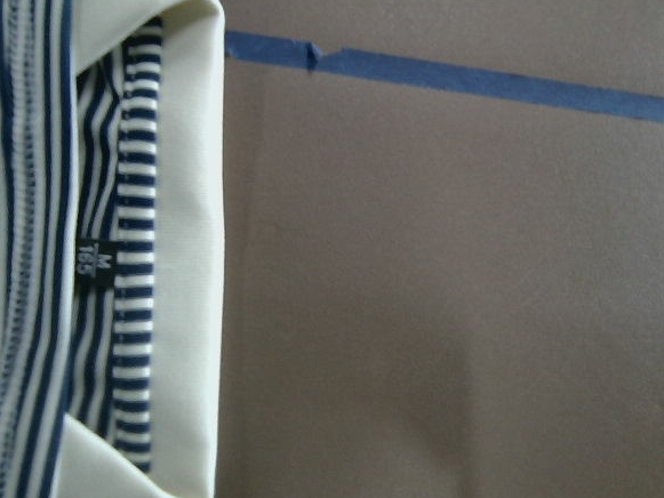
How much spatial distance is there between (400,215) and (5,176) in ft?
0.406

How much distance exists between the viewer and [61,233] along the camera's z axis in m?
0.154

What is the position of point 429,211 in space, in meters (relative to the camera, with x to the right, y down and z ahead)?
(0.035, -0.013, 0.188)

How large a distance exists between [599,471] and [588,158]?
0.115 metres

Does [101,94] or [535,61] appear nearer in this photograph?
[101,94]

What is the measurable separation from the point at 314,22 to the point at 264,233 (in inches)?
3.05

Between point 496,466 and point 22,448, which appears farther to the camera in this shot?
point 496,466

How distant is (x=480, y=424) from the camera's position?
18.4 cm

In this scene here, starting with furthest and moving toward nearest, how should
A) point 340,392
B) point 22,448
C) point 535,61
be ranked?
point 535,61 → point 340,392 → point 22,448

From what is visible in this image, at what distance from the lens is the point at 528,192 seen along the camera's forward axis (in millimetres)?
194

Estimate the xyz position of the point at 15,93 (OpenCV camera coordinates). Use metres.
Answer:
(-0.092, -0.046, 0.155)

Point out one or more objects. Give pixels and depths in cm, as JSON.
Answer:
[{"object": "cream collar", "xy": [188, 260], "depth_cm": 16.4}, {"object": "small black size label", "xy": [89, 258], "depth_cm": 15.9}]

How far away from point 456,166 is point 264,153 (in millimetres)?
69

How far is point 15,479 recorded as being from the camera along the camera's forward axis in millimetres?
147

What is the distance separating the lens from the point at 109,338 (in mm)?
159

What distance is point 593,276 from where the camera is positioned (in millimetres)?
196

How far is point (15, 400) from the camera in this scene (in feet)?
0.491

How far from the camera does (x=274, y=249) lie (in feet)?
0.586
